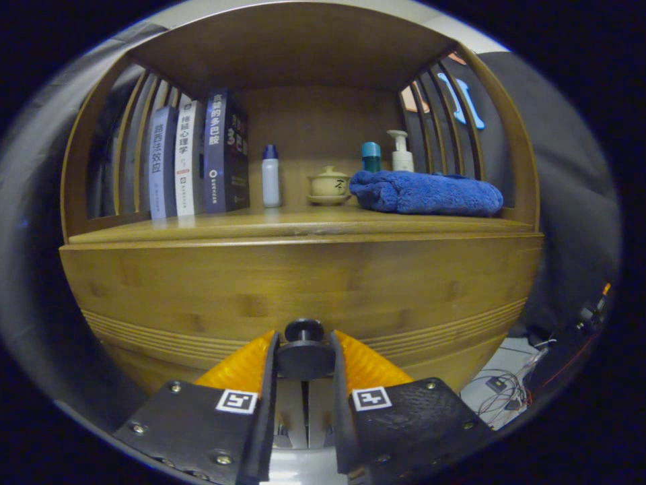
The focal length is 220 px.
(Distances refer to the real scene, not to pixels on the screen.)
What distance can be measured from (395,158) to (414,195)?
263mm

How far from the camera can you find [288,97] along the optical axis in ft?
1.372

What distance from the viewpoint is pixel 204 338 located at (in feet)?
0.467

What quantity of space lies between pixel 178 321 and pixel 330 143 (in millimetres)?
481

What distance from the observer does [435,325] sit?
0.534ft

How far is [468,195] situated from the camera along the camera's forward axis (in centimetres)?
20.6

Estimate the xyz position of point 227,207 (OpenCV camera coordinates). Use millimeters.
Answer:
(-151, -65, 326)

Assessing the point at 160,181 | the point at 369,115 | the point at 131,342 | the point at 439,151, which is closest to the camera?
the point at 131,342

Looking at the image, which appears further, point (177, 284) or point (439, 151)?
point (439, 151)

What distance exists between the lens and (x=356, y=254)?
144mm

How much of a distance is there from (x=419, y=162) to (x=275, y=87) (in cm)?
40.4

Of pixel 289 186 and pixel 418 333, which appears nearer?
pixel 418 333

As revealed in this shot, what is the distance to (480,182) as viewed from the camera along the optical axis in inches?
8.63

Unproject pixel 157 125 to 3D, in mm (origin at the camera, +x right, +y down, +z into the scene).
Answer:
(-284, -247, 252)

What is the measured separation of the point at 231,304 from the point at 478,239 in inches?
8.14

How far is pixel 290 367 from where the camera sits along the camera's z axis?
112mm

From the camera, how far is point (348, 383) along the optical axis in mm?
81

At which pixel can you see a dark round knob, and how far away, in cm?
[304, 331], 13.8 cm
